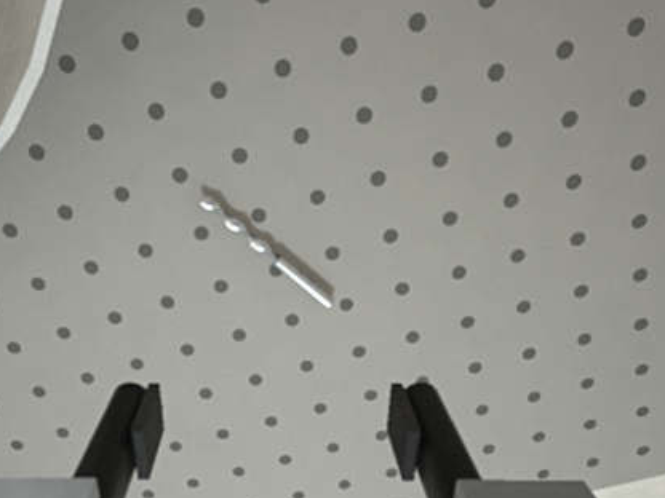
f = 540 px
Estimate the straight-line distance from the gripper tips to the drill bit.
92 mm
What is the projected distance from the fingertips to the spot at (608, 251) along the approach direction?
99 mm
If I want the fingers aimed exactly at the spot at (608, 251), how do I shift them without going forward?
right 120 mm and up 1 mm
